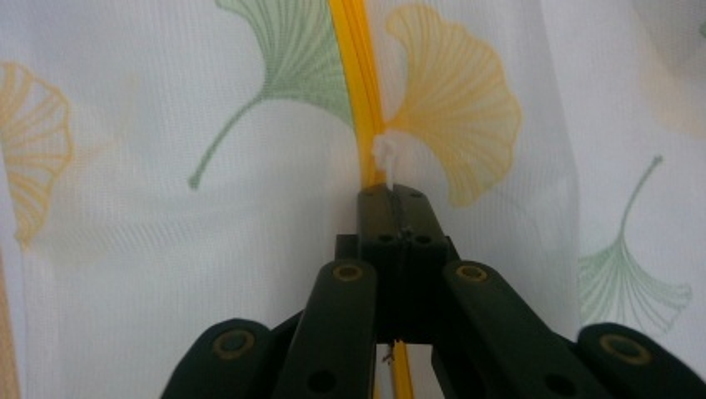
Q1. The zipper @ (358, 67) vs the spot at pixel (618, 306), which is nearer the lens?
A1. the zipper @ (358, 67)

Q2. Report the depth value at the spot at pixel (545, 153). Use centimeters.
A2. approx. 13.0 centimetres

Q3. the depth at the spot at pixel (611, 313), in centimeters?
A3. approx. 13.0 centimetres

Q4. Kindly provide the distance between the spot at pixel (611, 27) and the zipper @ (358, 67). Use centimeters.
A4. approx. 10.6 centimetres

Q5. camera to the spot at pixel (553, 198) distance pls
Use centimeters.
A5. approx. 12.9 centimetres

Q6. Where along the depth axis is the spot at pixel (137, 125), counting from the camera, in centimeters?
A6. approx. 11.3 centimetres

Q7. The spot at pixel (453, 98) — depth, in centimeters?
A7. approx. 12.5 centimetres

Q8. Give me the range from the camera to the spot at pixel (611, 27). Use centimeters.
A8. approx. 13.7 centimetres

